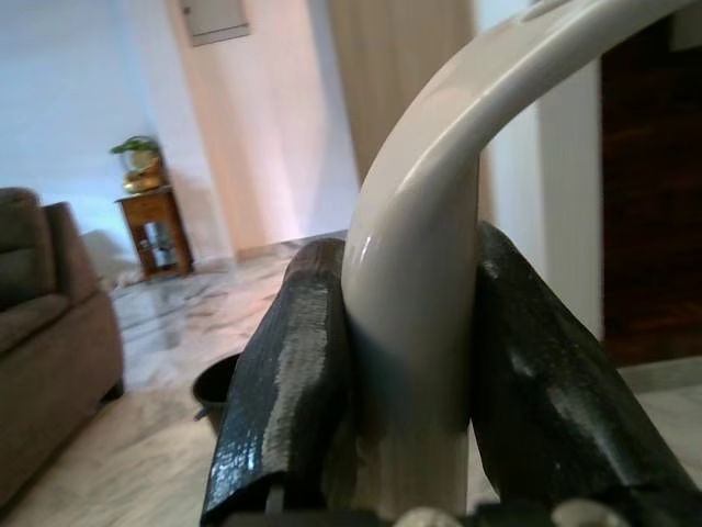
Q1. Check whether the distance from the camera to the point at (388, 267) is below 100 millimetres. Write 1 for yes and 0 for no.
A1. 1

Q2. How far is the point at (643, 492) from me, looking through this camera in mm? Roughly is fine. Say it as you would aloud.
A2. Seventy-four millimetres.

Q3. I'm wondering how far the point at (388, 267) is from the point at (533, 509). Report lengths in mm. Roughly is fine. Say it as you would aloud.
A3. Fifty-four millimetres.

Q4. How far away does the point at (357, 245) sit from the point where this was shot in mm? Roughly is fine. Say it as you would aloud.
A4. Sixty-five millimetres.

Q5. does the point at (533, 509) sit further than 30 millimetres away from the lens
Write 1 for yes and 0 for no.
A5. 1

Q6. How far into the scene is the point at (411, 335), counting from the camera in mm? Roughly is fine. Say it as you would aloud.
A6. Sixty-five millimetres.

